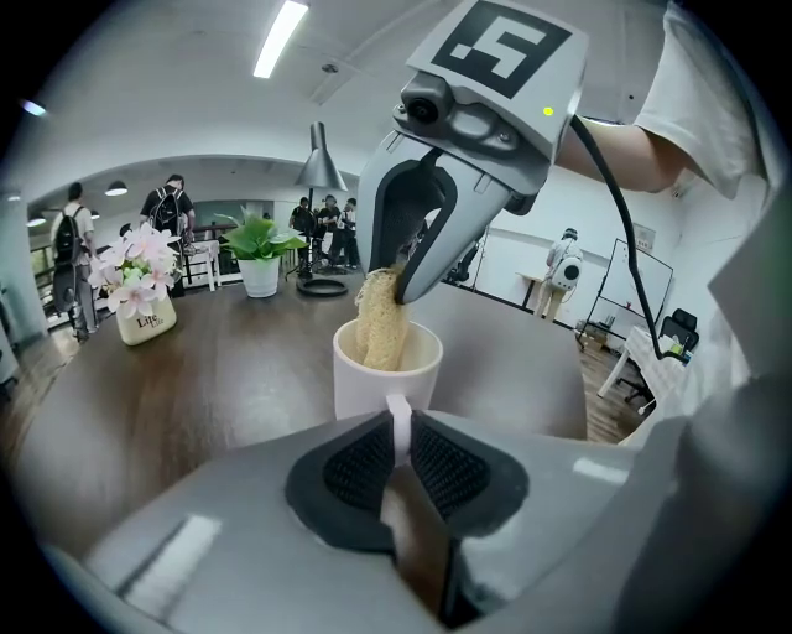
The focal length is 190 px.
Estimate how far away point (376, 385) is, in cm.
11.7
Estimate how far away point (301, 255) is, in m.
0.53
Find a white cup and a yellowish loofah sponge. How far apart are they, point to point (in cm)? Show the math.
White cup: at (366, 394), depth ≈ 12.0 cm
Yellowish loofah sponge: at (380, 321), depth ≈ 12.7 cm
Difference across the image ≈ 5.0 cm
Depth difference = 12.7 - 12.0 = 0.7 cm
Total distance = √(difference across the image² + depth difference²) = √(5.0² + 0.7²) = 5.0 cm
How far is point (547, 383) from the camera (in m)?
0.25
